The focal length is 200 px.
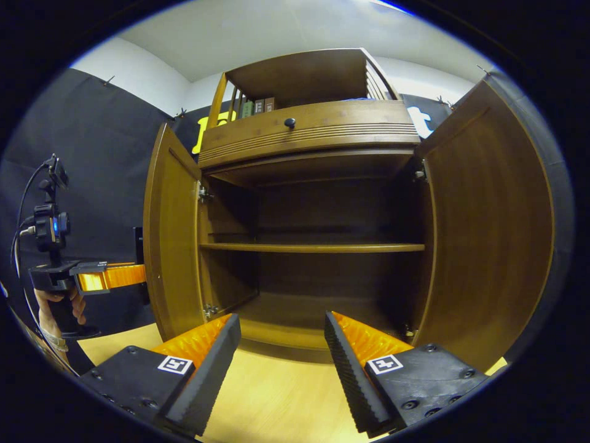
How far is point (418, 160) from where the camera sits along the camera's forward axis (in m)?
0.34

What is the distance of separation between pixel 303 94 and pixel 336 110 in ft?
1.81

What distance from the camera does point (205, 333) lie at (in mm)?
100

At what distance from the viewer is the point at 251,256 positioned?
0.77 meters

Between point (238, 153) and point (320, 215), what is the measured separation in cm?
39.8

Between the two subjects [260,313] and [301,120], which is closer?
[301,120]

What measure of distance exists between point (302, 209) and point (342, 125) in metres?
0.42

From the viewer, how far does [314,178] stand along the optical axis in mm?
618

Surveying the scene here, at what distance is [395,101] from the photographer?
349mm

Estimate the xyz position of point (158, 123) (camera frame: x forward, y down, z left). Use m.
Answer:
(0.895, -0.731, 0.867)

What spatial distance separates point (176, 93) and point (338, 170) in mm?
1744

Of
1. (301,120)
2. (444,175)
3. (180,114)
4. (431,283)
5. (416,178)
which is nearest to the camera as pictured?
(444,175)

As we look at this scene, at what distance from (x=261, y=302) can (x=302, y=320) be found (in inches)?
8.64

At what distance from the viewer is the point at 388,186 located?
641mm

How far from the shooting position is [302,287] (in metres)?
0.76

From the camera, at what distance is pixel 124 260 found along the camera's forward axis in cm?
67.6

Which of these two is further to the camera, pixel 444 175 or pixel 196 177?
pixel 196 177

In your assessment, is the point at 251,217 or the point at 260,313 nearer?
the point at 260,313

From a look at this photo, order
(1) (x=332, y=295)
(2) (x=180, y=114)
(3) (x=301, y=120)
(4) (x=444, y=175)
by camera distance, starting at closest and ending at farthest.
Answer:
(4) (x=444, y=175)
(3) (x=301, y=120)
(1) (x=332, y=295)
(2) (x=180, y=114)

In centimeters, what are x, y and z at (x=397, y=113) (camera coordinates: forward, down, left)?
(34.6, -28.3, -24.3)

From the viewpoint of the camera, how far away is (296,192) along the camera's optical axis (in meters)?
0.76

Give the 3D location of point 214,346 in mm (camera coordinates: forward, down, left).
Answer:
(85, 82, 45)

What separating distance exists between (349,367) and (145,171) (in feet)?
3.99
